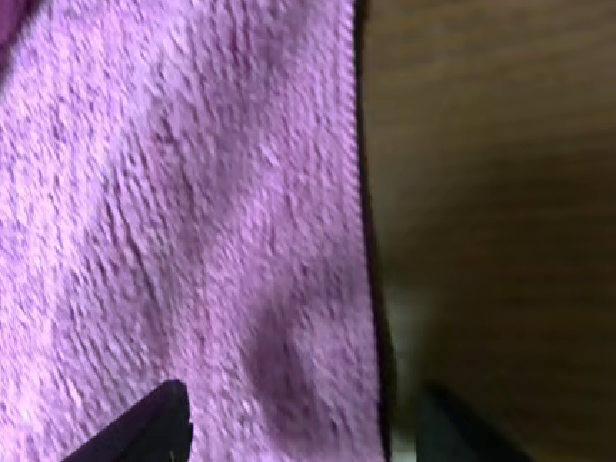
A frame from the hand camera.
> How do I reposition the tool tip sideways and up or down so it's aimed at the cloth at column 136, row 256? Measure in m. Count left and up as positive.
(0.045, 0.017)
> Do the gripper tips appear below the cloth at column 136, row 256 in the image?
yes
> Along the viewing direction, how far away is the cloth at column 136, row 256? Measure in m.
0.126
